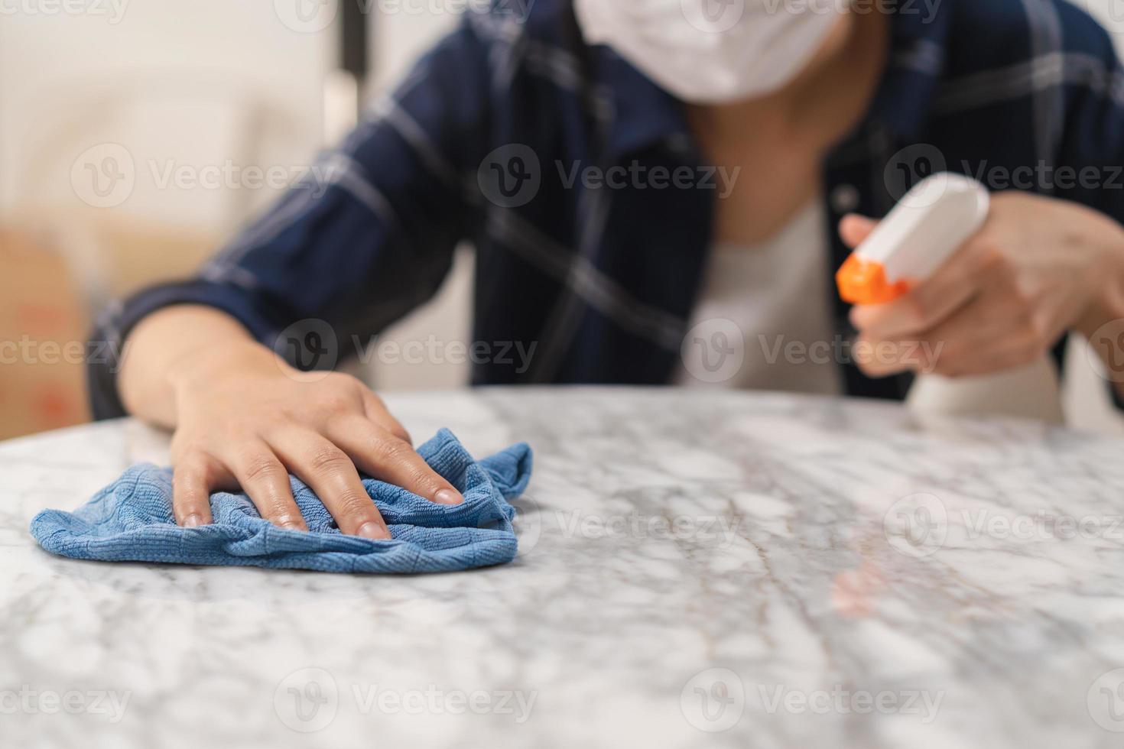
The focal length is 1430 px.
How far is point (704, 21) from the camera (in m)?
1.210
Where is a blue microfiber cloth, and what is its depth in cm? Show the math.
Position in the image: (322, 547)
Edge pixels: (31, 533), (514, 513)
Apparent size = √((514 - 31)² + (533 - 513)²) = 483 px
Physical size ≈ 26.6 cm
Depth = focal length · physical size / apparent size = 1430 · 26.6 / 483 = 78.8 cm
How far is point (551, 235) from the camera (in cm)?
149.4
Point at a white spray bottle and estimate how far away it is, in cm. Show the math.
Position in the image: (918, 261)
Edge pixels: (898, 205), (1004, 413)
Apparent size = √((1004 - 898)² + (413 - 205)²) = 233 px
Physical size ≈ 17.1 cm
Depth = focal length · physical size / apparent size = 1430 · 17.1 / 233 = 104.9 cm
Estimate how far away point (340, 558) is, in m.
0.756
